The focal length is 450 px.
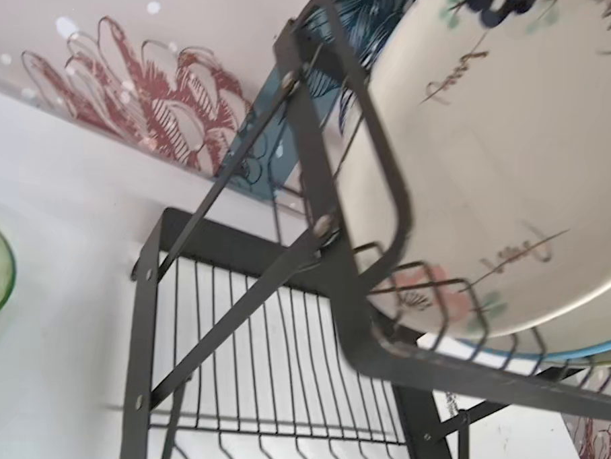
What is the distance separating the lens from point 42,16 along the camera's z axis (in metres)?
0.45

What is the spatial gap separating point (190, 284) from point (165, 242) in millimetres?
62

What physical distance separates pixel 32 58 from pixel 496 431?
26.50 inches

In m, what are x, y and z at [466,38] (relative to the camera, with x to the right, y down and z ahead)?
(0.088, -0.096, 0.254)

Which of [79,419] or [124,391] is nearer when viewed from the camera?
[79,419]

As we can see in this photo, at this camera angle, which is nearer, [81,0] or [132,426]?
[132,426]

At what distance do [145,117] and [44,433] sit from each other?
33.4 centimetres

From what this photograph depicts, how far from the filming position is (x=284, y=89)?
24.0 centimetres

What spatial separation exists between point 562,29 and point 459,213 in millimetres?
87

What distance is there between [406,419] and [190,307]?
24.8 centimetres

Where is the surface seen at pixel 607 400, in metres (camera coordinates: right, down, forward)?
(0.157, 0.083, 0.225)

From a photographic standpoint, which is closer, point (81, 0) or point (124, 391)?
point (124, 391)

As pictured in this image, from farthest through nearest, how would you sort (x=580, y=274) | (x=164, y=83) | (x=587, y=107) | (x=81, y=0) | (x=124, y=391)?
(x=164, y=83)
(x=81, y=0)
(x=124, y=391)
(x=587, y=107)
(x=580, y=274)

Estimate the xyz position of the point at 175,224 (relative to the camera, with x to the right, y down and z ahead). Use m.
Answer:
(-0.106, -0.002, 0.379)

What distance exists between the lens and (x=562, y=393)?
200 millimetres

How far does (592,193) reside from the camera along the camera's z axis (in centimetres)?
17.3

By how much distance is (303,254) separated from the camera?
0.608 feet

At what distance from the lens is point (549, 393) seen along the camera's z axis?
0.20 m

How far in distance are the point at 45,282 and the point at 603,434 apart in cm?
82.1

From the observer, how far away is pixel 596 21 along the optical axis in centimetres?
19.6

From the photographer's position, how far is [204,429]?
0.33 meters

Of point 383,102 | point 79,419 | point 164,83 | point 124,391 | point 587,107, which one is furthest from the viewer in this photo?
point 164,83

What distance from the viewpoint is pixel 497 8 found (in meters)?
0.24
